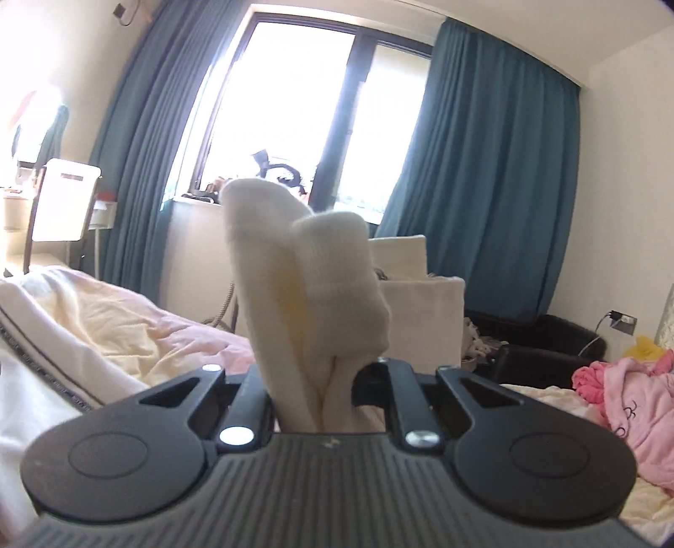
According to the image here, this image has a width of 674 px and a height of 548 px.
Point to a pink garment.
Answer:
[632,401]

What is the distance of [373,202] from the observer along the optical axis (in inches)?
71.37

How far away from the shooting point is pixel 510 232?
1.623 m

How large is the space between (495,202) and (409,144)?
0.596m

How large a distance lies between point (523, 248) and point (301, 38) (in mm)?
1982

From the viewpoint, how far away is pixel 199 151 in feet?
5.807

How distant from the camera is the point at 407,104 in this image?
172.1 centimetres

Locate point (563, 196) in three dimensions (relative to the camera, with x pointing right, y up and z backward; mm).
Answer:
(1509, 484, -1580)

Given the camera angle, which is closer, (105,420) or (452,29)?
(105,420)

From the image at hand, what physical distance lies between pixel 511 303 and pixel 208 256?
5.933ft

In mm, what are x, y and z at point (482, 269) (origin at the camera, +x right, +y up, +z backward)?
(868, 15, -1648)

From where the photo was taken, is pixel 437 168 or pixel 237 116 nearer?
pixel 437 168

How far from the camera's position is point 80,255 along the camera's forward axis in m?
1.146

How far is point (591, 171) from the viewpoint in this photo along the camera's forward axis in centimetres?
140.3

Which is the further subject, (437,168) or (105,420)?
(437,168)

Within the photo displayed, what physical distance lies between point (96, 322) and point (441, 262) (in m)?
1.595

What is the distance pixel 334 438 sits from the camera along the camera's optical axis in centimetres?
5.8

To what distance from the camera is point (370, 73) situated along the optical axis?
1713 mm
